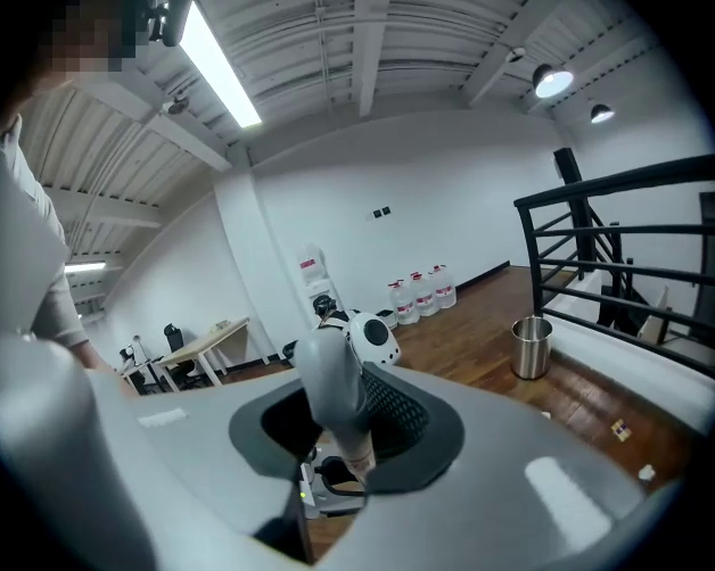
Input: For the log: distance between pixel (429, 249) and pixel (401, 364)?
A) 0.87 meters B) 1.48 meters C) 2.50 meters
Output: B
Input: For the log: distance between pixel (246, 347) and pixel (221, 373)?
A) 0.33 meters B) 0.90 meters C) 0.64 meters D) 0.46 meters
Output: B
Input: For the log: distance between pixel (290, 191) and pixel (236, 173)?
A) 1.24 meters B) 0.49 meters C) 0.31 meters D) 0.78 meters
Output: D
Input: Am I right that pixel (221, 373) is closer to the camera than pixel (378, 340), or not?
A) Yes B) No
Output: B
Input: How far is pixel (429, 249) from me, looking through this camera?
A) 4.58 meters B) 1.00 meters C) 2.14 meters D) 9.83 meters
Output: C
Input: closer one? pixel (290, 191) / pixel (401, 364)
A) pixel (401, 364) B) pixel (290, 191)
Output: A
